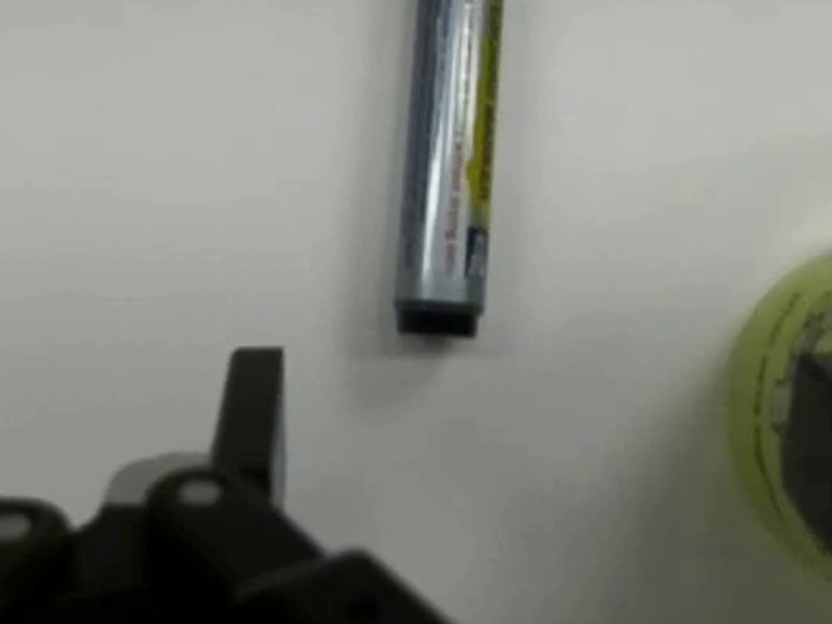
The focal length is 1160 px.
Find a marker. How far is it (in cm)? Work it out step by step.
Position in the image: (456, 73)
Edge pixels: (416, 30), (499, 36)
Span in pixels = √((499 − 416)² + (36 − 30)²) = 83 px
Physical span ≈ 1.8 cm
Distance from the camera = focal length × physical span / span in pixels = 1160 × 1.8 / 83 = 25.2 cm
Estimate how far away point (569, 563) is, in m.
0.25
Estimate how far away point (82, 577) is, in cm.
11.4
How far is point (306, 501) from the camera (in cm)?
24.9
